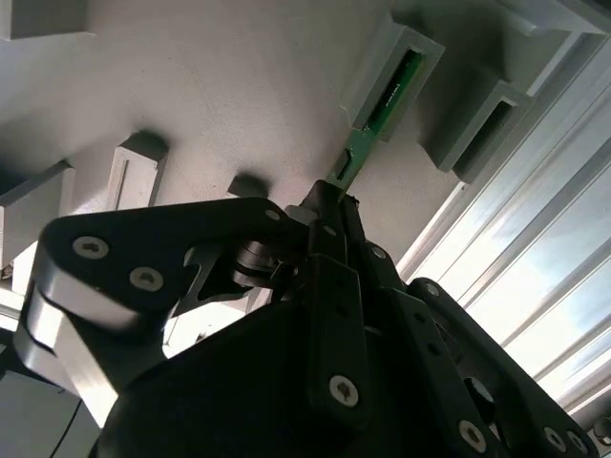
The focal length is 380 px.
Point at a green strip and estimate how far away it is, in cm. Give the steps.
Position in the image: (361, 142)
Edge pixels: (333, 183), (422, 55)
Span in pixels = sqrt((422 - 333)^2 + (183 - 55)^2) = 156 px
Actual span: about 5.9 cm
Depth = focal length * actual span / span in pixels = 380 * 5.9 / 156 = 14.4 cm
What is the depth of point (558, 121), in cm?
15.5
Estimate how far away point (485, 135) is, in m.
0.13
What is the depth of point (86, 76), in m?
0.15
